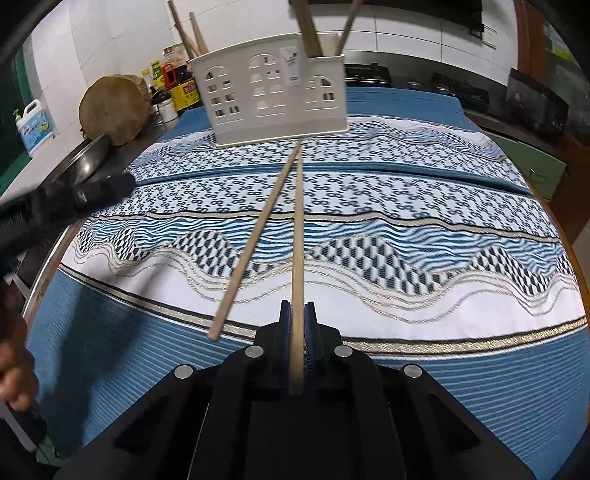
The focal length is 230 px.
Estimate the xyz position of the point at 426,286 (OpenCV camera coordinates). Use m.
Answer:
(0.087, 0.023, 0.129)

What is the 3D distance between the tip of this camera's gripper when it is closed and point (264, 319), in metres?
0.021

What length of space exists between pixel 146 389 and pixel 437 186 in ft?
0.979

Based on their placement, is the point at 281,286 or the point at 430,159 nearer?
the point at 281,286

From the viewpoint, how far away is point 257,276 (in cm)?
15.4

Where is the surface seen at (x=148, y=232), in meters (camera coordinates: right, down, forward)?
(-0.156, -0.020, 0.207)

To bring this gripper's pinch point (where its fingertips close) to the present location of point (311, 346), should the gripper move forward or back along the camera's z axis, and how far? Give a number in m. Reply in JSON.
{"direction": "back", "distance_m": 0.046}

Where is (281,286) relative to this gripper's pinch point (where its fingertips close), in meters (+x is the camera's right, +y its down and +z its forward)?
(-0.009, -0.014, 0.018)

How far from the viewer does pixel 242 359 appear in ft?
0.238

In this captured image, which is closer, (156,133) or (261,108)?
(261,108)

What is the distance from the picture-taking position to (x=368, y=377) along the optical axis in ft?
0.205

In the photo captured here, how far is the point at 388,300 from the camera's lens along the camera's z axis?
129mm

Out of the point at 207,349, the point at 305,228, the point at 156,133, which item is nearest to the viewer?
the point at 207,349

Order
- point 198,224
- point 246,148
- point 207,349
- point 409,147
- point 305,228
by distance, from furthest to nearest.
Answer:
point 246,148, point 409,147, point 198,224, point 305,228, point 207,349

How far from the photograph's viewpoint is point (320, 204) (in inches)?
7.44

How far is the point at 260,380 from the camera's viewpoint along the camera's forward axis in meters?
0.067

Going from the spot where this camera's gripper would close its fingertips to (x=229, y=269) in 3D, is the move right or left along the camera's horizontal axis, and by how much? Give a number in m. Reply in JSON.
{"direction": "left", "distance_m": 0.047}

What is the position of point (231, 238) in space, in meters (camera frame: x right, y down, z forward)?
(-0.050, -0.010, 0.178)

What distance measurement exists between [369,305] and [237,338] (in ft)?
0.270

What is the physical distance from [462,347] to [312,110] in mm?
287

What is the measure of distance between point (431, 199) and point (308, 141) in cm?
16.3

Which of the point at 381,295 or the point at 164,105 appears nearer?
the point at 381,295

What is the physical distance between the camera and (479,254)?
0.134 meters

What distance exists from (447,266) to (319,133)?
228 mm

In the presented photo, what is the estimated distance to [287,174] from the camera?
222 mm

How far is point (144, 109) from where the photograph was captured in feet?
1.720

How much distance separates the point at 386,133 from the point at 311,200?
0.165 m
